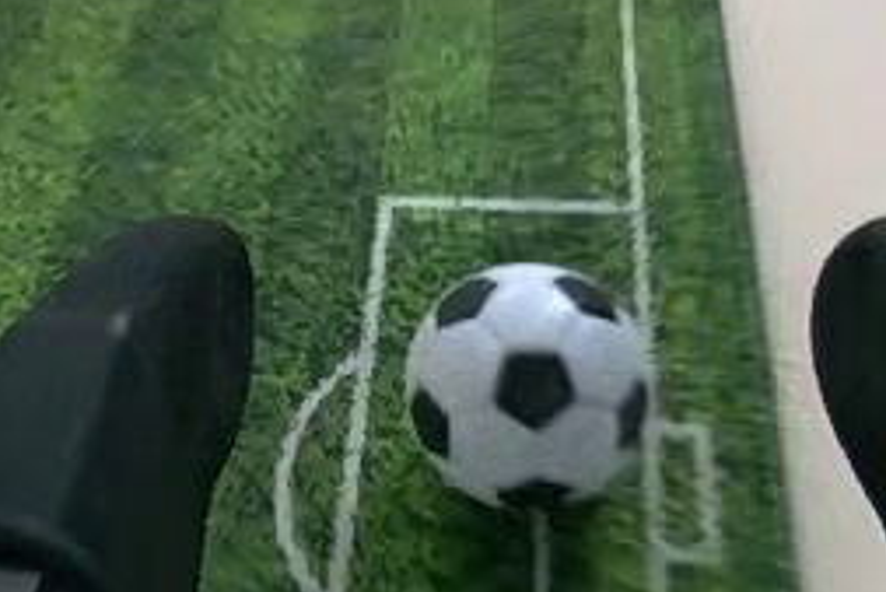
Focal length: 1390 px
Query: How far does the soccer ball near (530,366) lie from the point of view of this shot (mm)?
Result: 122
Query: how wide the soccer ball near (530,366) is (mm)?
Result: 22
